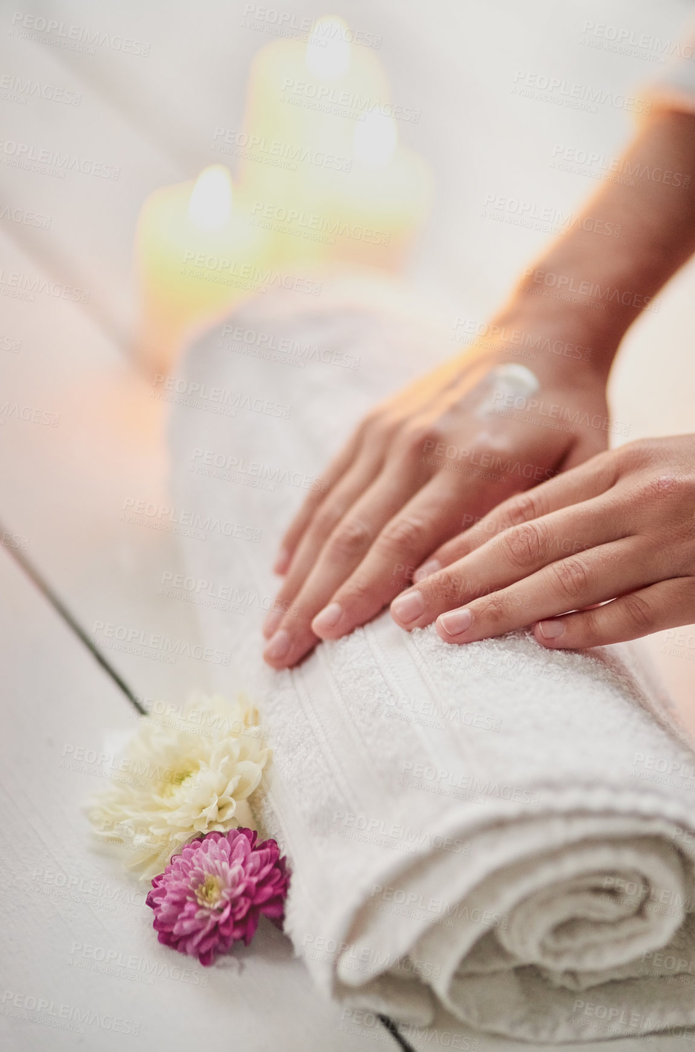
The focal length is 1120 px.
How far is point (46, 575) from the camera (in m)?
0.494
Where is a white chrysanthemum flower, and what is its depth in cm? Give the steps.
Position in the image: (182, 781)
Edges: (117, 844), (253, 709)
Span in the image = sqrt((253 - 117)^2 + (844 - 709)^2) = 192 px
Real span ≈ 6.6 cm
Depth = focal length * real span / span in the image = 1120 * 6.6 / 192 = 38.5 cm
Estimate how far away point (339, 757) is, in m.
0.370
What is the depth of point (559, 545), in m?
0.398
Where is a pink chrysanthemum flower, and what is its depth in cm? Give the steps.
Position in the image: (219, 893)
Edges: (159, 934), (279, 851)
Span in the image = sqrt((279 - 159)^2 + (934 - 851)^2) = 146 px
Real span ≈ 4.7 cm
Depth = focal length * real span / span in the image = 1120 * 4.7 / 146 = 36.1 cm
